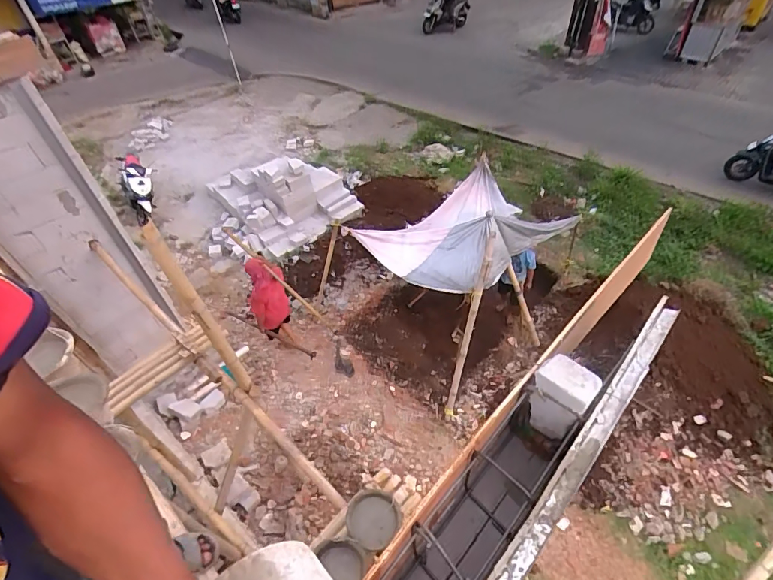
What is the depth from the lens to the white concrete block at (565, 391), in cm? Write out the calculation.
Edge pixels: (578, 363), (535, 429)
Physical size across the view ≈ 16.6 cm
Size in the image = √((578 − 535)² + (429 − 363)²) = 79 px
Focal length ≈ 420 px
Distance from the camera = focal length × physical size ÷ size in the image = 420 × 16.6 ÷ 79 = 88.3 cm
